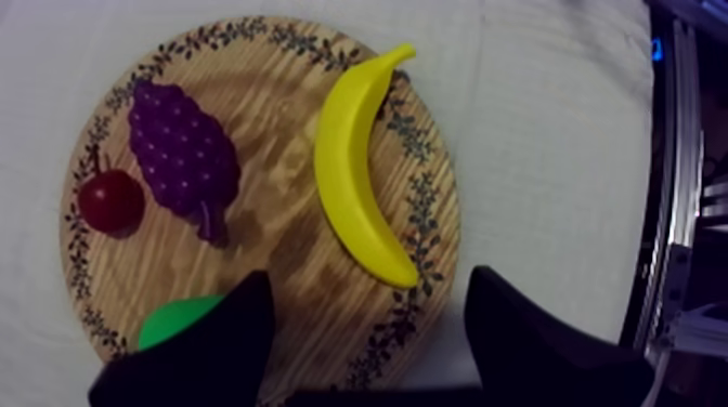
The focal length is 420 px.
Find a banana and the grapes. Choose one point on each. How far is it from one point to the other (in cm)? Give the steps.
Banana: at (356, 162), depth ≈ 26.8 cm
Grapes: at (179, 152), depth ≈ 25.6 cm
Gap across the image ≈ 11.8 cm
Depth gap = 26.8 - 25.6 = 1.2 cm
Distance = √(gap across the image² + depth gap²) = √(11.8² + 1.2²) = 11.9 cm
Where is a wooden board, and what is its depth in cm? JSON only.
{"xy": [293, 293], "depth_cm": 29.3}
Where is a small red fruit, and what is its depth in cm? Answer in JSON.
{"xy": [107, 202], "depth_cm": 26.9}
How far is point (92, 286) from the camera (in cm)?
29.1
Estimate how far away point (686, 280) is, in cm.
27.2
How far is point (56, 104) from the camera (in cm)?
33.0
